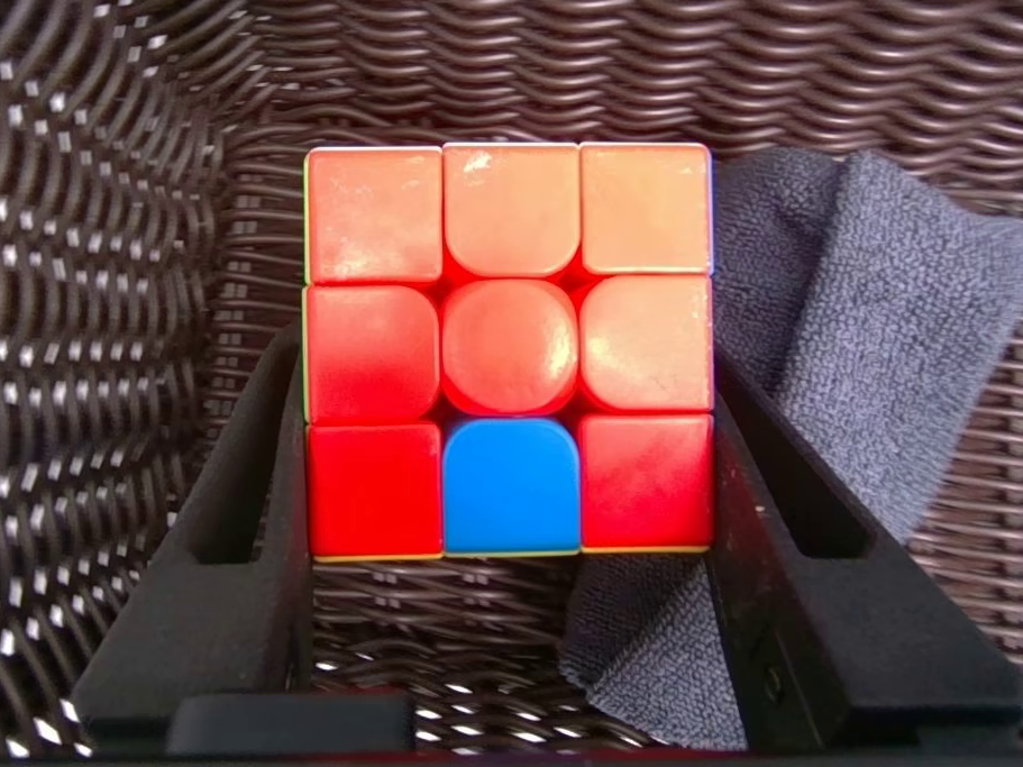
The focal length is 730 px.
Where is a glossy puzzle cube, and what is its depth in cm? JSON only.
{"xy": [508, 346], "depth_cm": 10.5}
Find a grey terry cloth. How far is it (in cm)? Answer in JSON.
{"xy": [851, 328], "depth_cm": 13.5}
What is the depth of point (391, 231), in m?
0.106
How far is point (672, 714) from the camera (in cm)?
13.8
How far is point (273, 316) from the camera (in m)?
0.181
